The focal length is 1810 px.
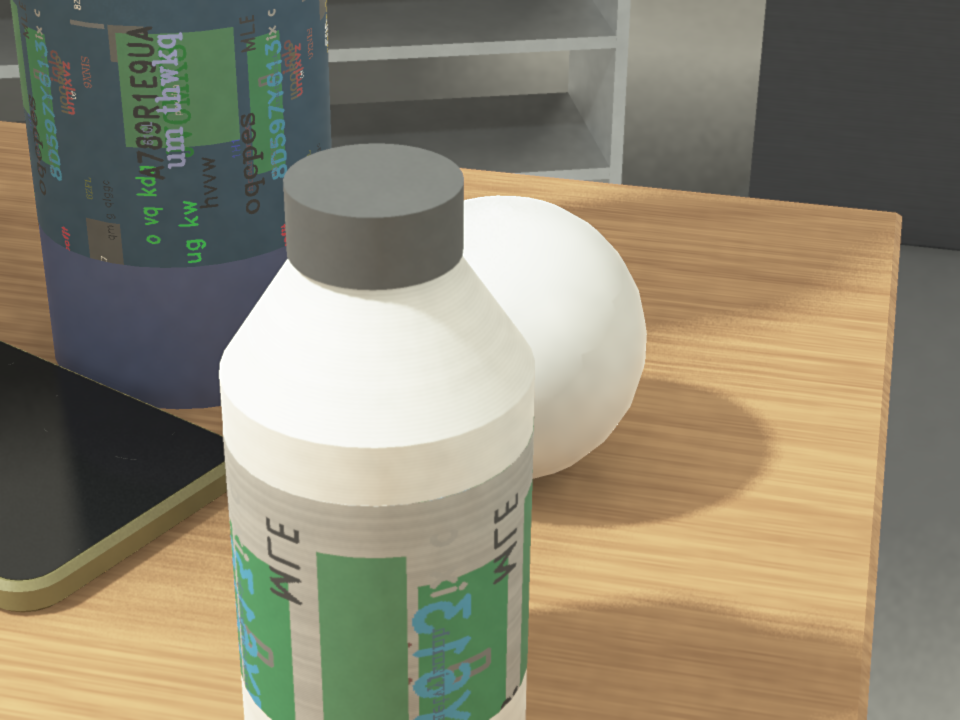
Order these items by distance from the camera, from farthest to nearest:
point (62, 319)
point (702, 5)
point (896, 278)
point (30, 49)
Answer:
1. point (702, 5)
2. point (896, 278)
3. point (62, 319)
4. point (30, 49)

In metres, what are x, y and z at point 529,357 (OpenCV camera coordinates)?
(0.009, 0.000, 0.316)

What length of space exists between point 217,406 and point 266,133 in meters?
0.073

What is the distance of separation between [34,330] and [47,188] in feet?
0.204

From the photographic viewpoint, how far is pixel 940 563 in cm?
146.6

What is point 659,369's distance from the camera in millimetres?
476

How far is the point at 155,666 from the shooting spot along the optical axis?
36.9 centimetres

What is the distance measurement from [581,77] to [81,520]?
1.534 meters

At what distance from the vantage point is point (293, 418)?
11.67 inches

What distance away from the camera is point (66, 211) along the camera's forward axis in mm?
439

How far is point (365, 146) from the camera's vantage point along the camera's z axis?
312 mm

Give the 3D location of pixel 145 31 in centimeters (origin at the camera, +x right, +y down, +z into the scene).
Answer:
(-7.5, -7.4, 40.7)

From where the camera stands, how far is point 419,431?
11.61 inches

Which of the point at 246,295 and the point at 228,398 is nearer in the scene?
the point at 228,398

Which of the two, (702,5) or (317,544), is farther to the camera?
(702,5)

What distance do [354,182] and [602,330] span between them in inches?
4.34

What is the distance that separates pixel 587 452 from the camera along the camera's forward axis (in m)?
0.412
